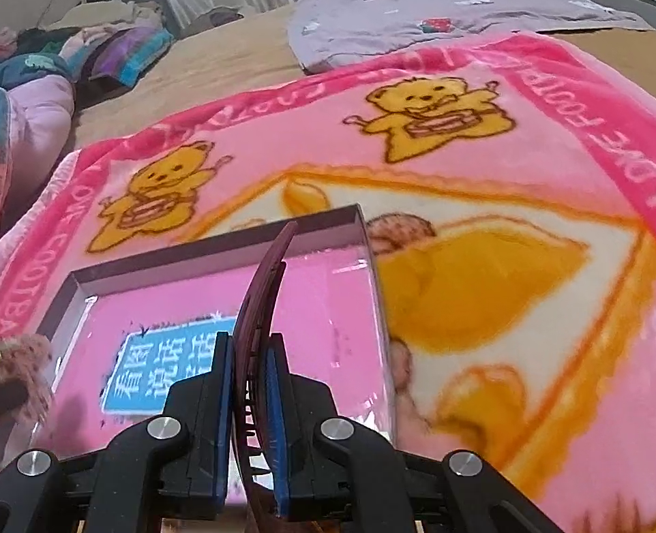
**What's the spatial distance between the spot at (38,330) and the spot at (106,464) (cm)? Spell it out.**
thirty-five centimetres

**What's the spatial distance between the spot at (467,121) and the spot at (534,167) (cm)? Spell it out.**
twelve centimetres

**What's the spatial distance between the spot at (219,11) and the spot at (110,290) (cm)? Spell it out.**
two hundred thirty-one centimetres

